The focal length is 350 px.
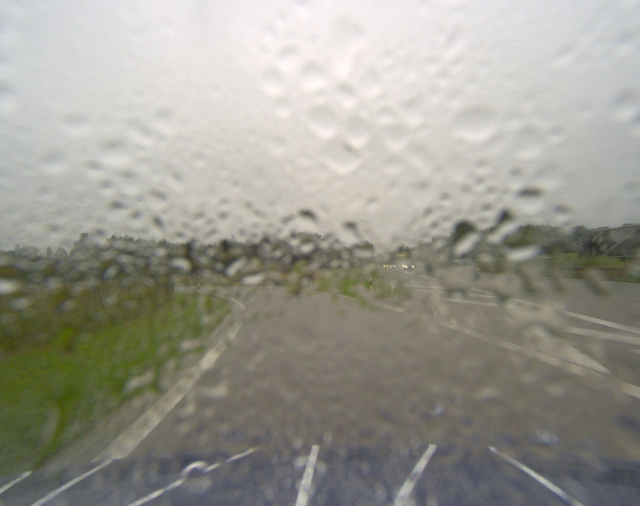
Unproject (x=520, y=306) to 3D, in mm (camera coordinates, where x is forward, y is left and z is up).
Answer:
(11530, -6657, -1796)

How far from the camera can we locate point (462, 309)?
443 inches

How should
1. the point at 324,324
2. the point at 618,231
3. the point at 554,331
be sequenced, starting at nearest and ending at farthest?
the point at 554,331 < the point at 324,324 < the point at 618,231

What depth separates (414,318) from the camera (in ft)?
32.8

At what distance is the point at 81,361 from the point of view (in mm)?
7119

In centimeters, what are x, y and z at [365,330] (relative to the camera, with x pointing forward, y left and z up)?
(869, -114, -197)

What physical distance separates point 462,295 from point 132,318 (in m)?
13.7

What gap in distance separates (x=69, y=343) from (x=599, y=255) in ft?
99.5

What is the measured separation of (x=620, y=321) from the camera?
8196 millimetres

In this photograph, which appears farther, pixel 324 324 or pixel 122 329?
pixel 122 329

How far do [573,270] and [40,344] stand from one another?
28.9 m

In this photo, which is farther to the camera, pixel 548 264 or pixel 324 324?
pixel 548 264

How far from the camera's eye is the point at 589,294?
14.1 metres

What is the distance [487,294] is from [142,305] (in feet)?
49.3

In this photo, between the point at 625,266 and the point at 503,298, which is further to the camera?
the point at 625,266

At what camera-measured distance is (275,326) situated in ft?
33.5

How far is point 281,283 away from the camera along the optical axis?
3116 cm

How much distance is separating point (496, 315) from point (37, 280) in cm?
1183

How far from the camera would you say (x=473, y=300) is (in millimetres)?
13856

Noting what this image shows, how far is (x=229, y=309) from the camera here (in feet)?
50.6

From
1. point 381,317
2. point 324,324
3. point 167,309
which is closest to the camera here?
point 324,324

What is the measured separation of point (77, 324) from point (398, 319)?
897 centimetres

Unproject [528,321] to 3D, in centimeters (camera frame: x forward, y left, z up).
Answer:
(875, -527, -176)
